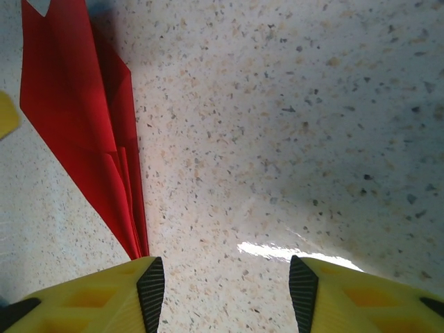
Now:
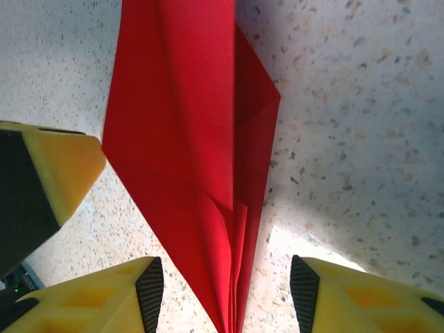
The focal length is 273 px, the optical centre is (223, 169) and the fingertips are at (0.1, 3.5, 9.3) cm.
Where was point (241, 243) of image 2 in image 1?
[127, 173]
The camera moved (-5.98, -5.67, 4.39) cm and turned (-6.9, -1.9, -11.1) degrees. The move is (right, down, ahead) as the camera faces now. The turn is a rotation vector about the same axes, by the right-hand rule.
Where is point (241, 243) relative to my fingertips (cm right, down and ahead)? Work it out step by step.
In image 1: (127, 173)
Lens distortion: small
Without the rotation = (127, 173) rotated by (6.9, 1.9, 11.1) degrees = (140, 123)
Disparity in y = 123 - 243 = -120 px
Pixels from centre = 123 - 169 = -46 px
Depth = (focal length * move down - pixels from centre * move ahead) / disparity = (273 * (-5.67) - (-46) * 4.39) / (-120) = (-1547.91 - (-201.94)) / (-120) = -1345.97 / (-120) = 11.2 cm
Right of the camera = (x - centre x) * depth / focal length = (241 - 223) * 11.2 / 273 = 0.7 cm
Down from the camera = (y - centre y) * depth / focal length = (243 - 169) * 11.2 / 273 = 3.0 cm
From the fingertips = (right, down, depth) - fingertips = (0.7, 3.0, 11.2) - (0.1, 3.5, 9.3) = (0.6, -0.5, 1.9) cm
Between the fingers? no
